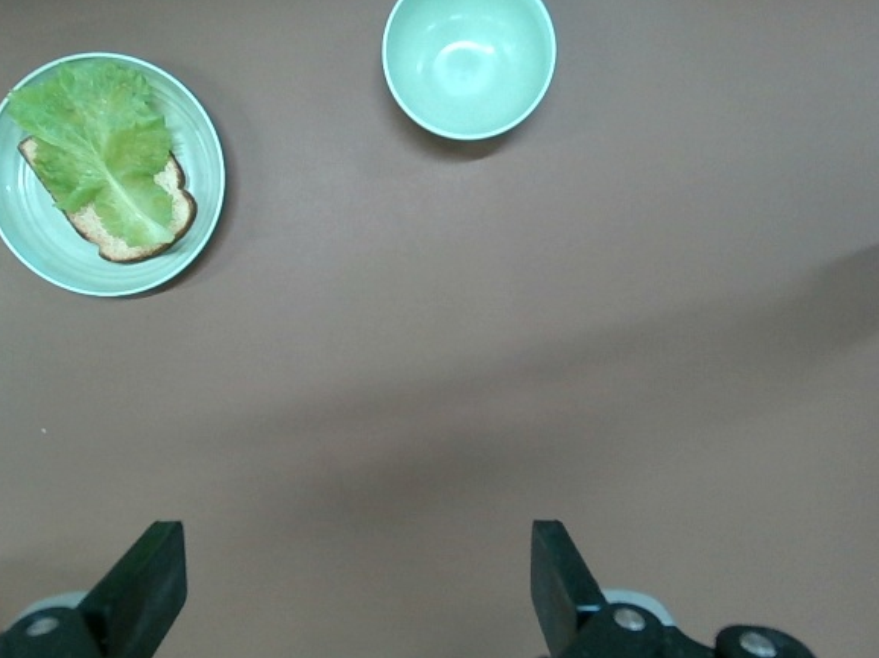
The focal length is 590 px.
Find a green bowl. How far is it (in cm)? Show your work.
Location: (469, 40)
Opposite edges: (382, 50), (555, 50)
Apparent size = 555 − 382 = 173 px
Physical size ≈ 13.5 cm
Depth = focal length × physical size ÷ apparent size = 590 × 13.5 ÷ 173 = 46.0 cm
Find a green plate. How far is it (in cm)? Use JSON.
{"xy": [35, 230], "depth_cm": 49.5}
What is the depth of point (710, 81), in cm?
51.1
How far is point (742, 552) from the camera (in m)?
0.54
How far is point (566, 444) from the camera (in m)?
0.53
